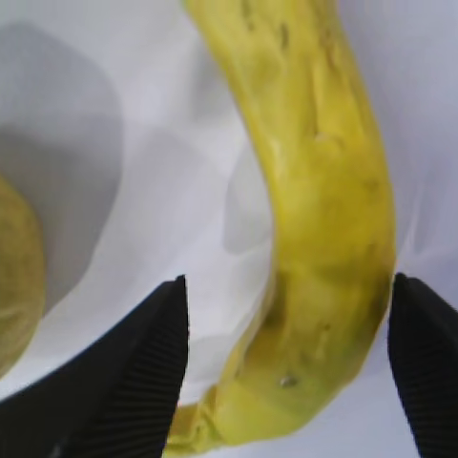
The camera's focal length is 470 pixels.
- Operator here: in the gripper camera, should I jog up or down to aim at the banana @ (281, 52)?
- up
